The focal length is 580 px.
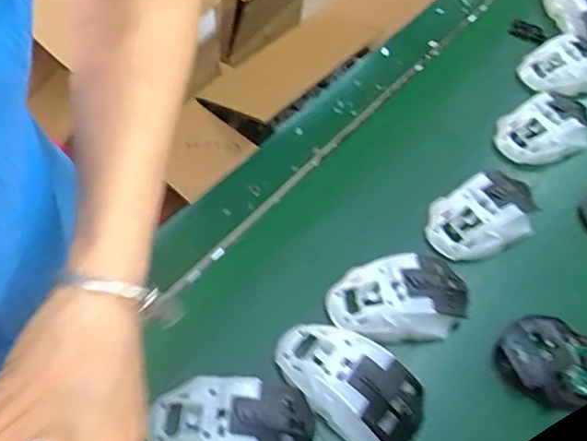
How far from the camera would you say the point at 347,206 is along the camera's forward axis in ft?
2.46

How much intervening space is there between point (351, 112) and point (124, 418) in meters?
0.43

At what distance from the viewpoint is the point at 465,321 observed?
48.4 cm

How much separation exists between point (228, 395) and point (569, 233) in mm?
352

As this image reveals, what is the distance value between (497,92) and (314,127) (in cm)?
21.8

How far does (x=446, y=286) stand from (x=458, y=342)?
0.05 meters

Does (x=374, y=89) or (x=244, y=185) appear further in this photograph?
(x=374, y=89)

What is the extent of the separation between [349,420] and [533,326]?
17.4 cm

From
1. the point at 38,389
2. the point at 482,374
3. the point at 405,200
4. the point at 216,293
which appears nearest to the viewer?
the point at 38,389

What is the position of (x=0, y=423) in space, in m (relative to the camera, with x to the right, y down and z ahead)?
(-0.116, 0.080, 0.228)

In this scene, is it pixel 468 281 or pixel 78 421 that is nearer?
pixel 78 421

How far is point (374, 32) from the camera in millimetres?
1133

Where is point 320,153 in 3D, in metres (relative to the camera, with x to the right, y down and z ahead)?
(0.026, -0.065, 0.564)

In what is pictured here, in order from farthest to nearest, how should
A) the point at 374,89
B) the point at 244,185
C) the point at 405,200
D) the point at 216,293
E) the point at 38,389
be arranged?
the point at 216,293 > the point at 405,200 > the point at 374,89 > the point at 244,185 > the point at 38,389

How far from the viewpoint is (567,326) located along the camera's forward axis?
0.49 m

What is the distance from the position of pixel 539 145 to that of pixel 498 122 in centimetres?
4.8

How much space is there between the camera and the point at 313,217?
77.7cm

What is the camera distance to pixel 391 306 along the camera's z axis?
0.46 meters

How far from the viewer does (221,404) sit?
404mm

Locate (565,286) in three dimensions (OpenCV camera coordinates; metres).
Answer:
(0.236, 0.057, 0.514)

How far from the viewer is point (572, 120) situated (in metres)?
0.57

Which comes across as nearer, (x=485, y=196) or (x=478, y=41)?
(x=485, y=196)

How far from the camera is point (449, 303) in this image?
1.564 feet
